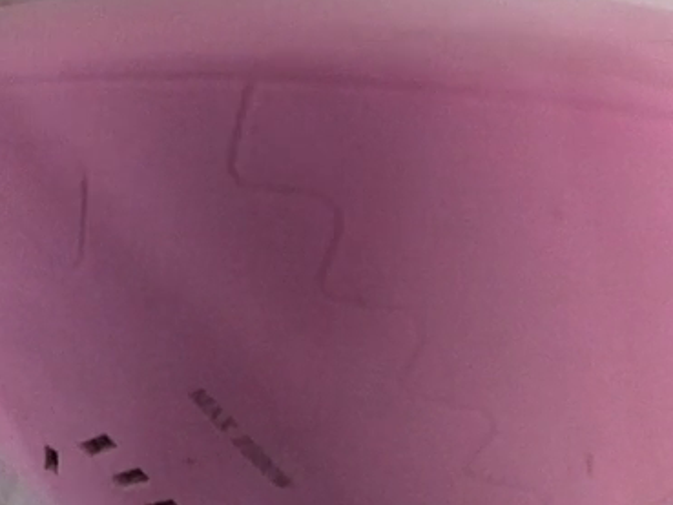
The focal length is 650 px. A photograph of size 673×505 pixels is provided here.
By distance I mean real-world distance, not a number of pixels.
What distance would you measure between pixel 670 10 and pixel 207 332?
72mm

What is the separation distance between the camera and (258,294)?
5.6cm

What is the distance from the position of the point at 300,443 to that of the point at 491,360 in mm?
24

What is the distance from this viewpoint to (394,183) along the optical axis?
46mm

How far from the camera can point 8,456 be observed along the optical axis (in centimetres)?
9.0

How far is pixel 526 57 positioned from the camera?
40 millimetres

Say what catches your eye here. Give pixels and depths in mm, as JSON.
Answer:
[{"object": "pink socket block", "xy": [365, 288], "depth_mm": 52}]

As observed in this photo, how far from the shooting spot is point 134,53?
4.9 centimetres

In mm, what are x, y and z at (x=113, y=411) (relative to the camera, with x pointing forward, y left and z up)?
(73, 27, -19)

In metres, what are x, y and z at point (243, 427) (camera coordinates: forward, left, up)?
(0.066, 0.010, -0.018)

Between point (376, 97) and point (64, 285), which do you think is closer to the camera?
point (376, 97)

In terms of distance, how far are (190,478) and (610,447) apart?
0.162ft

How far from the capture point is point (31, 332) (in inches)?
2.76

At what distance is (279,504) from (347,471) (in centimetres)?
1.2

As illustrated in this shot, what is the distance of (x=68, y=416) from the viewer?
7.7 centimetres

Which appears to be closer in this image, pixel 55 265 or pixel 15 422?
pixel 55 265

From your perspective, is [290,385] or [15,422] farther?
[15,422]

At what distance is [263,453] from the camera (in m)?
0.068
